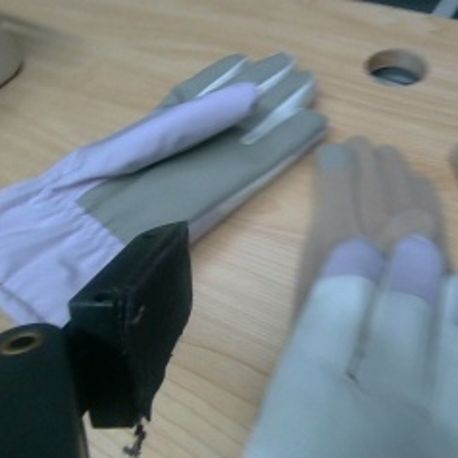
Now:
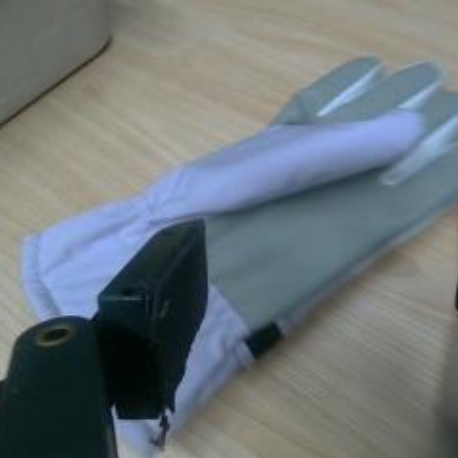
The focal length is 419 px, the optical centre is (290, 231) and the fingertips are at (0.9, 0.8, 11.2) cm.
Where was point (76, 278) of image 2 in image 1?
out of view
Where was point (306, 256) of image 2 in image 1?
[180, 201]
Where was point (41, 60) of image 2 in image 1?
out of view
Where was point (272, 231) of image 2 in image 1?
[154, 186]
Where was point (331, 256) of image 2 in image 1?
[199, 198]
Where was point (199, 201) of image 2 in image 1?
[91, 168]
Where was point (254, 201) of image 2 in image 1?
[137, 164]
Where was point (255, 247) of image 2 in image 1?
[141, 199]
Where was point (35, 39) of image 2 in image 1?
out of view
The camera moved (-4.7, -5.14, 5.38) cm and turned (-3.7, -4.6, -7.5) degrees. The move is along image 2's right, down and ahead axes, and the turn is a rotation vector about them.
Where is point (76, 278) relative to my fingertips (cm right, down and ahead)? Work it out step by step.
Same point in image 1: out of view, so can't triangulate
Depth ≈ 17.9 cm
Right of the camera = (x - centre x) · depth / focal length = (76 - 290) · 17.9 / 419 = -9.1 cm
Down from the camera = (y - centre y) · depth / focal length = (278 - 231) · 17.9 / 419 = 2.0 cm
From the fingertips = (right, down, depth) - fingertips = (-9.1, 2.0, 17.9) - (0.9, 0.8, 11.2) = (-10.0, 1.2, 6.7) cm
Would the fingertips close on that exact spot? no
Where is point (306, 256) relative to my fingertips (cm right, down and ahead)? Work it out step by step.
Same point in image 1: (180, 201)
Lens distortion: small
With the camera's turn undone = (180, 201) rotated by (3.7, 4.6, 7.5) degrees = (221, 163)
Shift in y = 163 - 256 = -93 px
Pixels from centre = 163 - 231 = -68 px
Depth = (focal length · move down - pixels from centre · move ahead) / shift = (419 · (-5.14) - (-68) · 5.38) / (-93) = (-2153.66 - (-365.84)) / (-93) = -1787.82 / (-93) = 19.2 cm
Right of the camera = (x - centre x) · depth / focal length = (306 - 290) · 19.2 / 419 = 0.7 cm
Down from the camera = (y - centre y) · depth / focal length = (256 - 231) · 19.2 / 419 = 1.1 cm
From the fingertips = (right, down, depth) - fingertips = (0.7, 1.1, 19.2) - (0.9, 0.8, 11.2) = (-0.2, 0.3, 8.0) cm
Would the fingertips close on that exact spot? no
